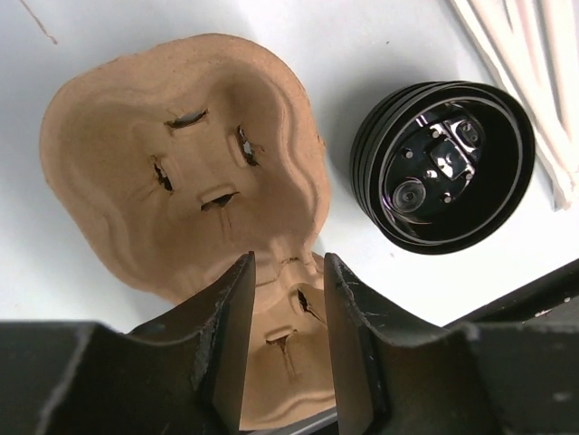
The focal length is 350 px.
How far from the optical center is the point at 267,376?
0.221 meters

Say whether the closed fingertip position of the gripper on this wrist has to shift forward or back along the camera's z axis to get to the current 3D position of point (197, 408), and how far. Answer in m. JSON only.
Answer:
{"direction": "back", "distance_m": 0.082}

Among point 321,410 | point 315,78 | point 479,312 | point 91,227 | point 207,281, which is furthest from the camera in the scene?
point 479,312

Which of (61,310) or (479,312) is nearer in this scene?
(61,310)

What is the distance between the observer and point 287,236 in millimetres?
168

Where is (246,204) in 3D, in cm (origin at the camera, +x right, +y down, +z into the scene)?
(-2.4, -0.8, 18.7)

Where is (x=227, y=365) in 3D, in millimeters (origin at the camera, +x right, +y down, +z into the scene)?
(-16, 36, 88)

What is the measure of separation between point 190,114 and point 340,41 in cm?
9.0

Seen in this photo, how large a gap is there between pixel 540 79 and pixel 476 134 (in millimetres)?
73

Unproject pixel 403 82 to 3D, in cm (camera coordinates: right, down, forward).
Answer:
(6.5, -8.0, 20.5)

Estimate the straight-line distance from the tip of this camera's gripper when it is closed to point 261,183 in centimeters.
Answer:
5.4

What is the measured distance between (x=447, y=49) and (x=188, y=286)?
0.628 feet

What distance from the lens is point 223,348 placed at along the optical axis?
8.2 cm

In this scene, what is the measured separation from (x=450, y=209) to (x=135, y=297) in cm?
20.6

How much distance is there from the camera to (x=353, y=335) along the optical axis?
0.081 m

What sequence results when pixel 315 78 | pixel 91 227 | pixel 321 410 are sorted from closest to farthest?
pixel 91 227
pixel 315 78
pixel 321 410

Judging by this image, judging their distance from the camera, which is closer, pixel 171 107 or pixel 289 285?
pixel 171 107

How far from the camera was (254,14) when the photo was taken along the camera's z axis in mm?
175

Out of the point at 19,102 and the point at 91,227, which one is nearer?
the point at 91,227

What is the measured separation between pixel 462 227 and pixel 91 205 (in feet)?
0.614

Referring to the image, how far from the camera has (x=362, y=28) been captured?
0.187 metres

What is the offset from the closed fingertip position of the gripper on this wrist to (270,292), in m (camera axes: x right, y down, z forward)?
(-0.009, 0.018, 0.024)

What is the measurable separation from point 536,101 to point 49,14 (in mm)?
272

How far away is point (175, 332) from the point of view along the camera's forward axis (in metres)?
0.071

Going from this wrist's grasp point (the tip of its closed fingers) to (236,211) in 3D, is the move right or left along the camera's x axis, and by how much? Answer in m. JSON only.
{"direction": "left", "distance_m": 0.027}

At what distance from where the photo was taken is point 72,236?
205 millimetres

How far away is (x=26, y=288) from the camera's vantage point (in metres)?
0.214
